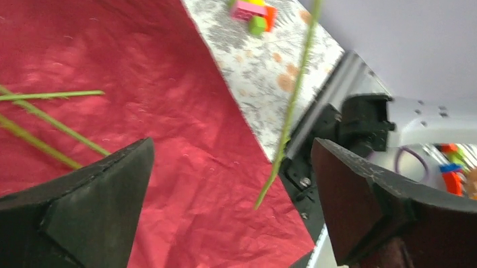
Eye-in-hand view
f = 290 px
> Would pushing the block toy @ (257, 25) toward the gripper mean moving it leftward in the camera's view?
yes
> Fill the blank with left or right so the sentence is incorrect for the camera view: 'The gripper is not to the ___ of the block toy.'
left
